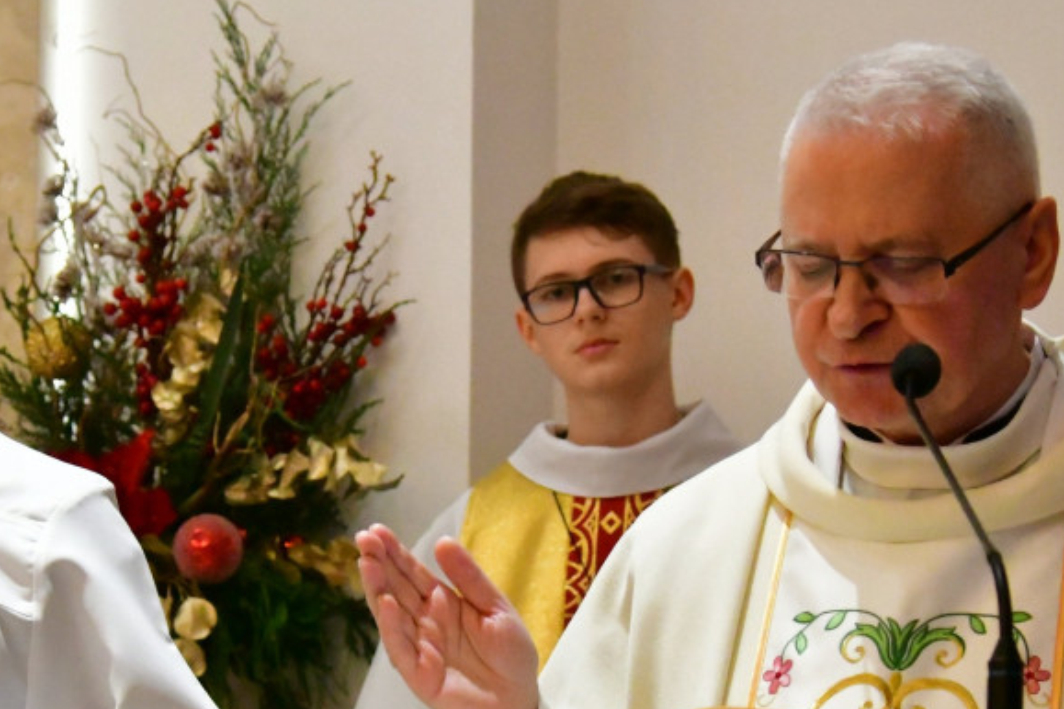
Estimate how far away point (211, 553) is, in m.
4.156
